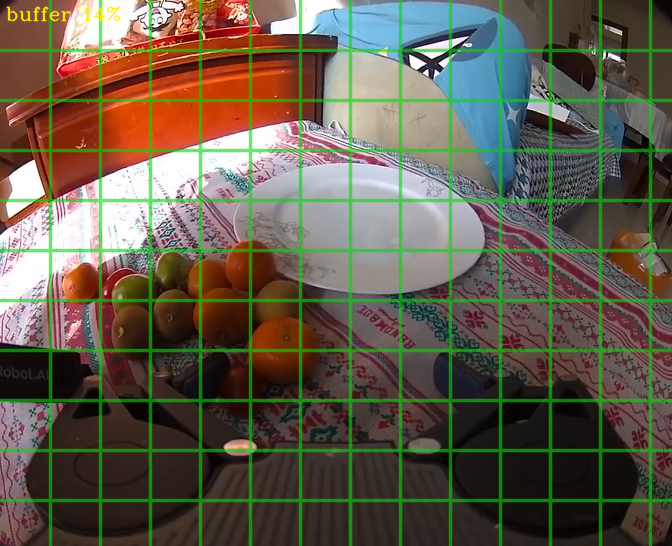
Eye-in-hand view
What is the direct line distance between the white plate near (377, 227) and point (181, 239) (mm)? 160
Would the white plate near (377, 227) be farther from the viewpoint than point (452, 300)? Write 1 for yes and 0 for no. 1
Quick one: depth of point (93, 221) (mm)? 257
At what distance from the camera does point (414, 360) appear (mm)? 154
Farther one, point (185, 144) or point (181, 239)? point (185, 144)
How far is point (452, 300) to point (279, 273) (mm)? 108
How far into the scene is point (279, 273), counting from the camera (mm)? 183
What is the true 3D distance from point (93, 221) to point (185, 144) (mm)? 176
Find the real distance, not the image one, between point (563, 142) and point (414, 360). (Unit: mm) 754
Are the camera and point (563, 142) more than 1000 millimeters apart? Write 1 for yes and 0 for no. 0
